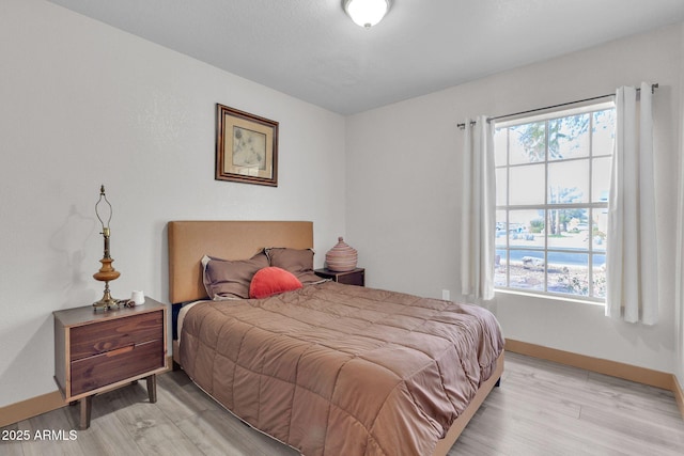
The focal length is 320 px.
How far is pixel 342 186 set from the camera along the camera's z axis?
4.36 meters

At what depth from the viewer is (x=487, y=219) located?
304 centimetres

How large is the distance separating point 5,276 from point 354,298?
226 cm

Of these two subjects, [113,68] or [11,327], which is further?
[113,68]

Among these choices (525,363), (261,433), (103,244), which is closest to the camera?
(261,433)

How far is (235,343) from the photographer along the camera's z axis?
6.30 ft

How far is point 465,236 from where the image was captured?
10.3ft

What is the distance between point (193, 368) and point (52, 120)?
1897 millimetres

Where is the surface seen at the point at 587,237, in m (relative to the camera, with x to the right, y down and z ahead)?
(2.09, 0.08, 2.73)

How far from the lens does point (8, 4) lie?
1933 millimetres

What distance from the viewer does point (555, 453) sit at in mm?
1671

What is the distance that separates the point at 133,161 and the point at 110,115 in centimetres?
34

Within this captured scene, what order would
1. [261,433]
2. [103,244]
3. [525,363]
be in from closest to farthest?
[261,433] → [103,244] → [525,363]

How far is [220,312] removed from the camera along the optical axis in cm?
224

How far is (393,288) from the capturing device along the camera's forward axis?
388 centimetres

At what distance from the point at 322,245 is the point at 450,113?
2.11m

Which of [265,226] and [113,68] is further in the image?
[265,226]

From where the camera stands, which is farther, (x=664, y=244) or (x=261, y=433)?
(x=664, y=244)

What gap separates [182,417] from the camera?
6.48 ft

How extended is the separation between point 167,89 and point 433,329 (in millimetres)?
2723

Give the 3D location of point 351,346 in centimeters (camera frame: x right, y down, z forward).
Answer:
(5, 59, 159)

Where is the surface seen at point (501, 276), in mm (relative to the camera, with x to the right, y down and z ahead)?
(1578, 475, 3174)

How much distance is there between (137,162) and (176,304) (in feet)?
3.81
